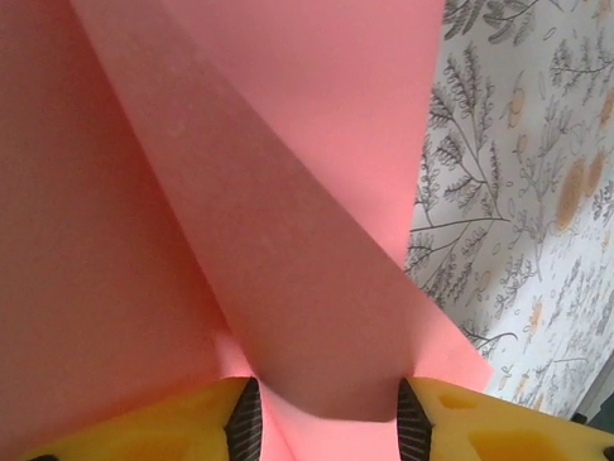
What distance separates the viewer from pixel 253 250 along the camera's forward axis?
8.3 centimetres

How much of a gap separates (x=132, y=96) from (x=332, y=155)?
0.05m

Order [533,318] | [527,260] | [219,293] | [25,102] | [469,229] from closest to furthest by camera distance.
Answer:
[25,102] → [219,293] → [469,229] → [527,260] → [533,318]

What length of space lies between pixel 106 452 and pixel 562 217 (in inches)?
9.73

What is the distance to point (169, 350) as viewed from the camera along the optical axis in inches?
3.47

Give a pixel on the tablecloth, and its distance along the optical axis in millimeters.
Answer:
[518, 168], 187 millimeters

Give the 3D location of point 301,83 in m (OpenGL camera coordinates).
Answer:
(-0.001, 0.027, -0.091)

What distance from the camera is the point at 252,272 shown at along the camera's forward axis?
8.4 centimetres

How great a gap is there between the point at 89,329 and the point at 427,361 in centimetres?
6.3

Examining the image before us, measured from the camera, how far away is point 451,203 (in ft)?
0.50

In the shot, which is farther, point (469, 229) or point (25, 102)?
point (469, 229)

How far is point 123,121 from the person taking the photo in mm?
70

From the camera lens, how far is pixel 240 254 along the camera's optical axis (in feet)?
0.27

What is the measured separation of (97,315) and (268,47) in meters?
0.05

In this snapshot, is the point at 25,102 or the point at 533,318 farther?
the point at 533,318

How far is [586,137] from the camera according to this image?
245 mm

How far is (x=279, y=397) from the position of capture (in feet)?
0.33

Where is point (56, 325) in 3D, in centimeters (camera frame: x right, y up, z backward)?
(-3.6, -1.4, -7.2)
